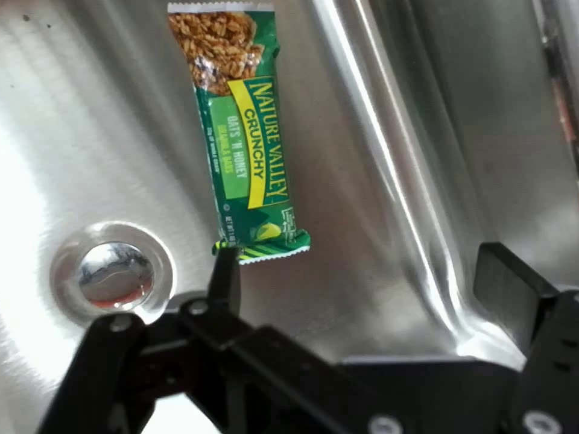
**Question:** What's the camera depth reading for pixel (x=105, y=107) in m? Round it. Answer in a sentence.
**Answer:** That's 0.23 m.

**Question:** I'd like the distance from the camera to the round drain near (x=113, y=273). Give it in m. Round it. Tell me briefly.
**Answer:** Roughly 0.25 m from the viewpoint.

